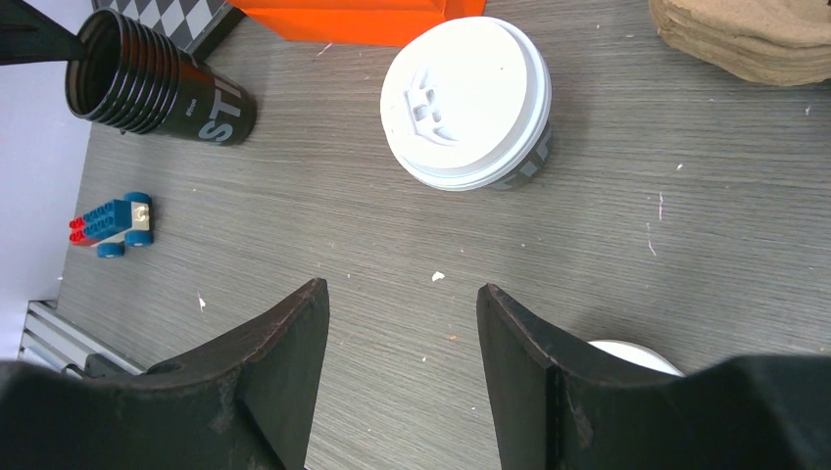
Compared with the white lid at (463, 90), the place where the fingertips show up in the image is lower.
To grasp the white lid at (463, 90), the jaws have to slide right.
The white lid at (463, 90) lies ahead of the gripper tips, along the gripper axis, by 10.9 cm.
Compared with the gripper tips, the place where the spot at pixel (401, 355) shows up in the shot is lower.
